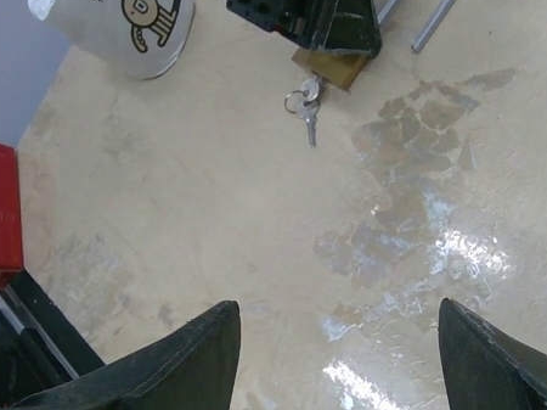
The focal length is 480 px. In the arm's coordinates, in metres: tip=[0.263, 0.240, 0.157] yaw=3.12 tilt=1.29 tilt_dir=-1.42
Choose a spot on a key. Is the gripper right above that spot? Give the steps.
Key: at (309, 108)
Where the gripper would land: (467, 365)
Error right in the picture ≈ -0.102 m
Error up in the picture ≈ 0.203 m
Picture right, in the arm's axes = (cos(yaw), sin(yaw)) = (cos(3.12), sin(3.12)) = (-1.000, 0.022)
Picture up, in the arm's axes = (-sin(yaw), cos(yaw)) = (-0.022, -1.000)
Move = error right × picture right + error up × picture up = -0.102 × (-1.000, 0.022) + 0.203 × (-0.022, -1.000) = (0.098, -0.205) m
Target = tip + move = (0.263, 0.240) + (0.098, -0.205) = (0.361, 0.035) m
Length of the move = √(0.098² + (-0.205)²) = 0.227 m
Lined up (within 0.02 m)? 0.227 ≥ 0.02, so no
